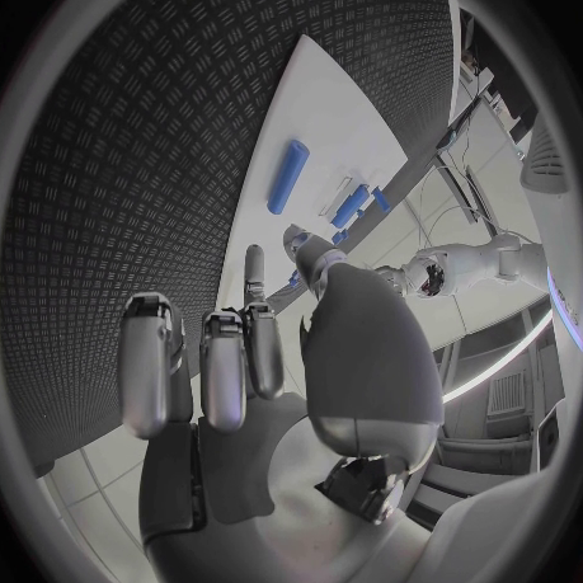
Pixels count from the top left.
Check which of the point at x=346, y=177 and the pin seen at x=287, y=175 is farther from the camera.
The point at x=346, y=177.
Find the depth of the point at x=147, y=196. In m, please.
0.066 m.
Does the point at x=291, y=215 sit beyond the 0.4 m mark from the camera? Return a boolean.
False
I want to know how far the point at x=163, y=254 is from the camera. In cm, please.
10.4 cm.
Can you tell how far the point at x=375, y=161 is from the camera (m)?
0.201 m.
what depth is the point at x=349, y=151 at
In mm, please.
149 mm.
